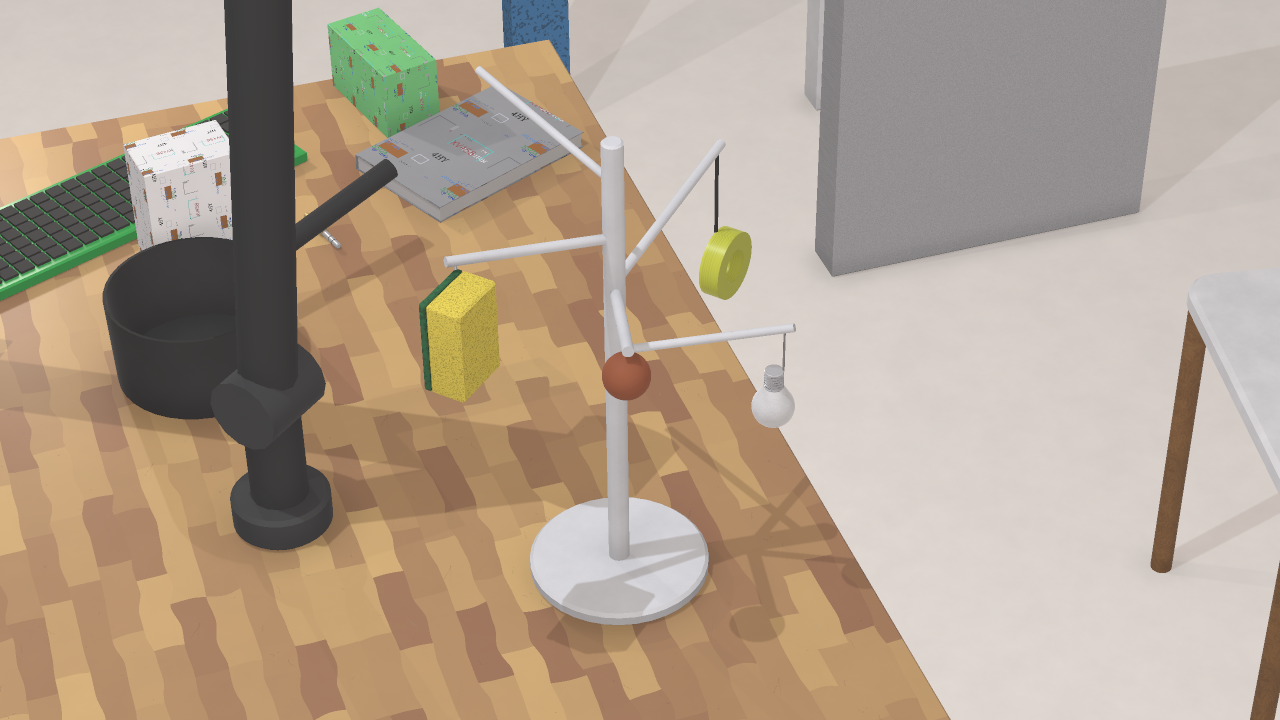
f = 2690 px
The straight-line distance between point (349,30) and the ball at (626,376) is 0.97 meters.
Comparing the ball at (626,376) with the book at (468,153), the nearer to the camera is the ball.
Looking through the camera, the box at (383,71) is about 2.91 meters away.
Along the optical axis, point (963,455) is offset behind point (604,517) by 1.29 meters.
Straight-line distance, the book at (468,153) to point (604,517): 0.60 meters.
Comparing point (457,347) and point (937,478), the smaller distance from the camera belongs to point (457,347).
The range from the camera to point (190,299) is 2.68 meters.
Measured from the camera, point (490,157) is 2.89 meters away.
